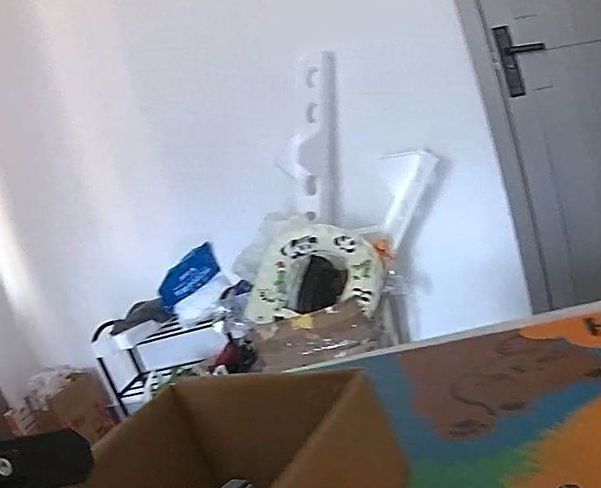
**Depth to the box located at (319, 470), please. Answer in meters. Number only.**
0.26

**What is the range offset of pixel (16, 148) behind pixel (273, 227) (meters)? Number only.**
0.57

**Along the viewing direction, how far away is pixel (154, 289) (meters)? Number only.**
2.36

**How far is the box located at (319, 470) away from pixel (109, 294) (meters)? Number only.**
2.33

**How much distance separates the camera from pixel (533, 34) (meters)? Number only.**
1.73

**Using depth, how far is pixel (16, 148) from pixel (77, 183) (meters)? Number only.**
0.38

**Camera distance of pixel (77, 183) (meters)? Number only.**
2.35

**For this image, determine the depth of pixel (109, 294). Answer in meters. Number only.**
2.45

